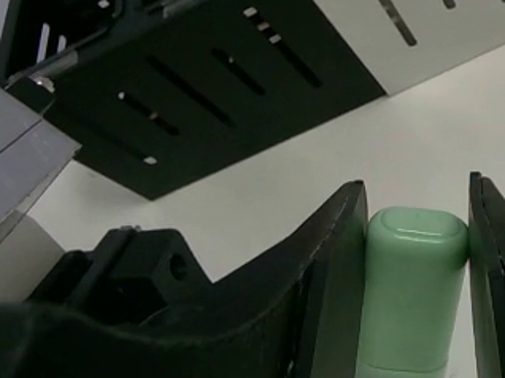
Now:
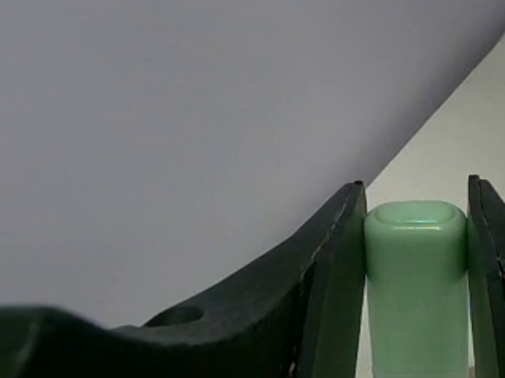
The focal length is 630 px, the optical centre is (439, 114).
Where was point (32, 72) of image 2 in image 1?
out of view
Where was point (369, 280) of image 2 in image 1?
on the gripper
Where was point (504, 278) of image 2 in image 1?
on the gripper
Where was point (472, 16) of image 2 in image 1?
out of view
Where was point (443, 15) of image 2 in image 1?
out of view
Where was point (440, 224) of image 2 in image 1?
moved
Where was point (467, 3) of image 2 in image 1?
out of view
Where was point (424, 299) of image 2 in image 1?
moved
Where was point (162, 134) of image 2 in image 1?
out of view
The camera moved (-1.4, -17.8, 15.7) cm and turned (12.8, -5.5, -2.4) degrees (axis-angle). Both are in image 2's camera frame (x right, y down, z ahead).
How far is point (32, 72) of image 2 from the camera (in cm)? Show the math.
Same point in image 1: out of view, so can't triangulate
Depth ≈ 35.5 cm
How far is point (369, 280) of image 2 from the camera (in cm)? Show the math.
Same point in image 1: it moves with the camera, so can't triangulate
Depth ≈ 14.1 cm
